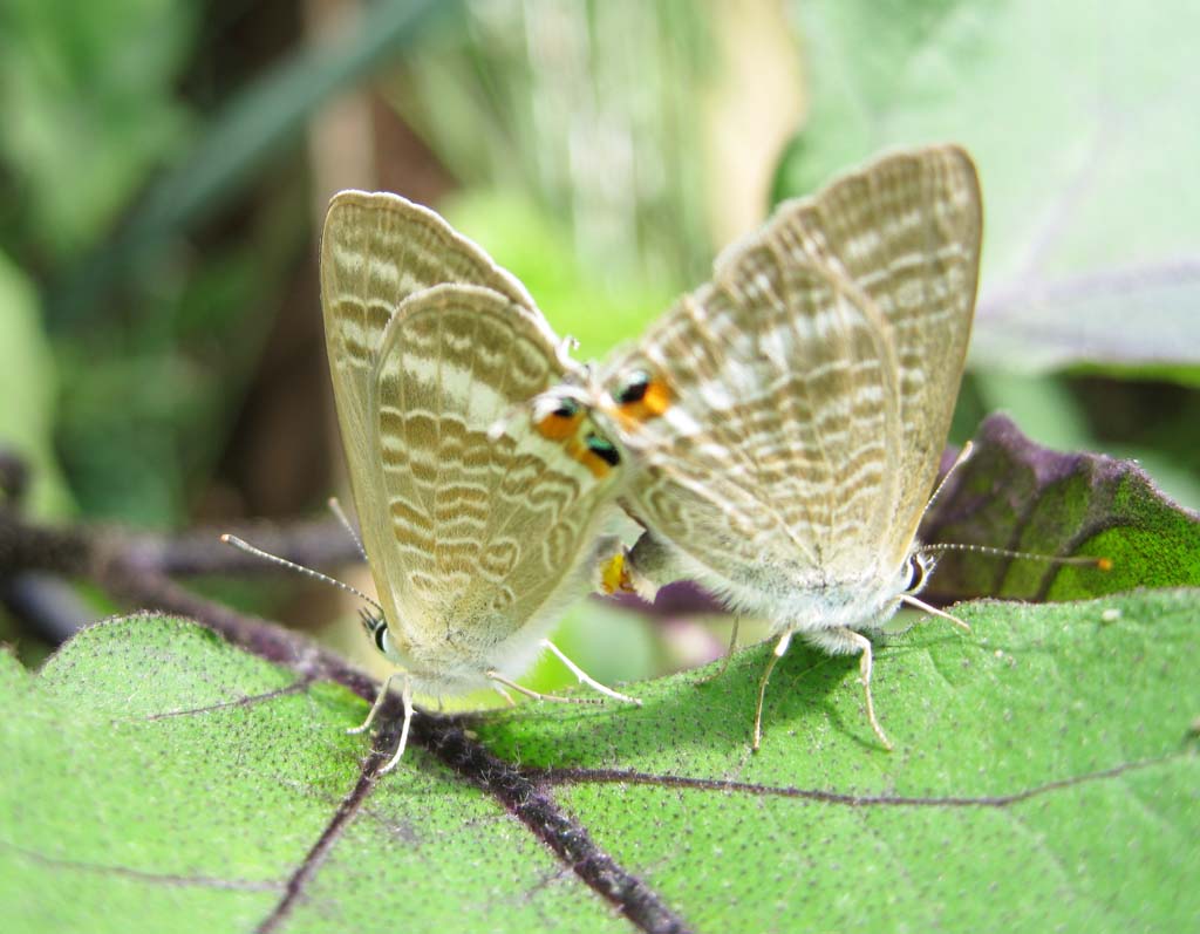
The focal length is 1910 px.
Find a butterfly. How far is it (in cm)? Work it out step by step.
Position in the image: (804, 404)
Edge pixels: (756, 745), (914, 150)
Apparent span = √((914 - 756)² + (745 - 150)²) = 616 px
Actual span ≈ 1.9 cm
Depth = focal length × actual span / apparent span = 1910 × 1.9 / 616 = 5.9 cm
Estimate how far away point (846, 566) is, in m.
0.061
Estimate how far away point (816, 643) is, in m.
0.059
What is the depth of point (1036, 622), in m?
0.052
